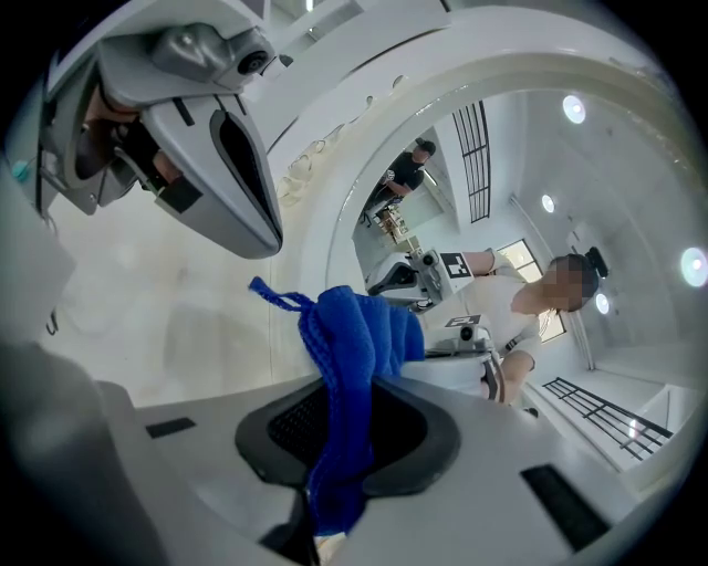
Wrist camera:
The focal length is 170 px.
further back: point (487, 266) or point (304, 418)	point (487, 266)
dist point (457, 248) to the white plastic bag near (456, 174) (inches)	No white plastic bag visible.
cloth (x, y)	(354, 343)
